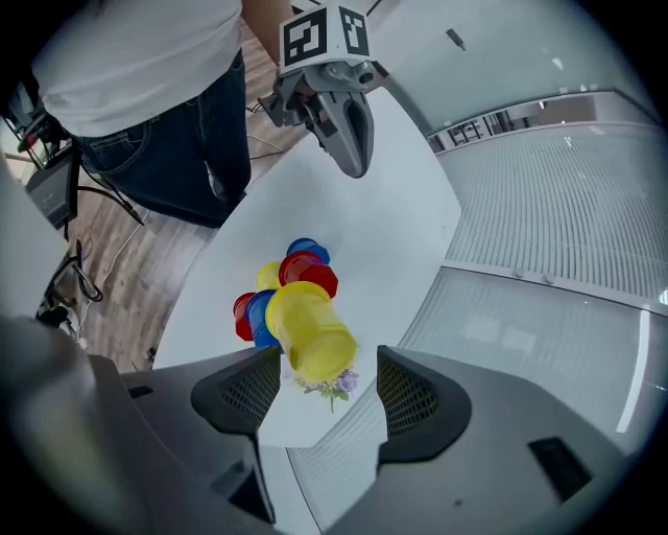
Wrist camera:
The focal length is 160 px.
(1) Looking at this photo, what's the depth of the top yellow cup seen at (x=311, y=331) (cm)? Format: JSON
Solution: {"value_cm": 8.5}
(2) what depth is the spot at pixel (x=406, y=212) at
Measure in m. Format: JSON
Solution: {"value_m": 0.417}
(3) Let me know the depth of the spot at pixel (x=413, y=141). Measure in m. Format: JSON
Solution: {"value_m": 0.392}
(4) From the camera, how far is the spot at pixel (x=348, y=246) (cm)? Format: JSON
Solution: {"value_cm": 35.8}
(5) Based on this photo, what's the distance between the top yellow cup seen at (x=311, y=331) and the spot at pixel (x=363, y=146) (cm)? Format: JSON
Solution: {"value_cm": 19.6}
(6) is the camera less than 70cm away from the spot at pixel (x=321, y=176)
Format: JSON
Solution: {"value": true}
